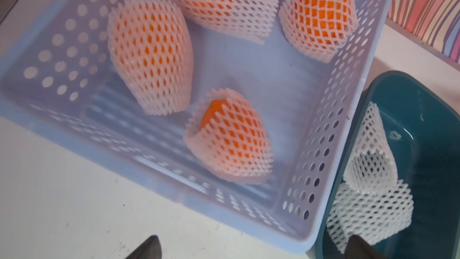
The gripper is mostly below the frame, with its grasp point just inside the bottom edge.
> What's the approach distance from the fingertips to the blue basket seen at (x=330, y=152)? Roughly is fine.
about 10 cm
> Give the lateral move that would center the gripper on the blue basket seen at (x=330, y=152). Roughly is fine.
right 7 cm
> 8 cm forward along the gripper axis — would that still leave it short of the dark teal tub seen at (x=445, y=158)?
yes
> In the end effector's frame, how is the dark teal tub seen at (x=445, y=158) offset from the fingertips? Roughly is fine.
right 26 cm; down 6 cm; forward 16 cm
